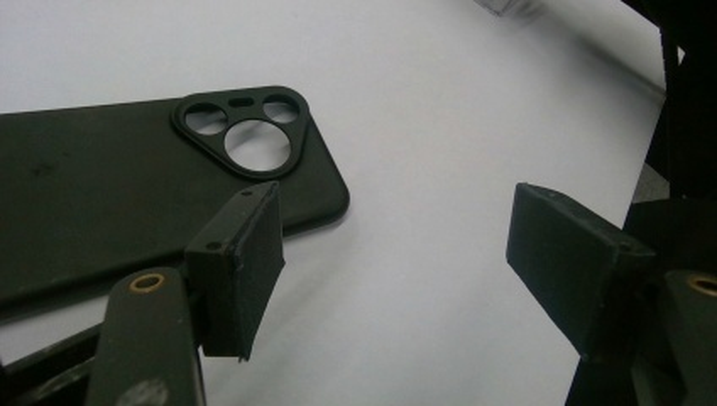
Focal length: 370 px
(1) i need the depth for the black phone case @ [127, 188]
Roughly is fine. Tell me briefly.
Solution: Estimated at 14 centimetres.
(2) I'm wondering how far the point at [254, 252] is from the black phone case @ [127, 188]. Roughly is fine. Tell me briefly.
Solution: Best guess: 9 centimetres.
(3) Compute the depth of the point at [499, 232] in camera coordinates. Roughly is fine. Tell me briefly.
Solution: About 20 centimetres from the camera.
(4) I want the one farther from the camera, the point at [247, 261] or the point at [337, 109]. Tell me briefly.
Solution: The point at [337, 109] is further away.
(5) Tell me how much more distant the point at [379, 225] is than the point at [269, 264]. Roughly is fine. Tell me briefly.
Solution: by 9 centimetres
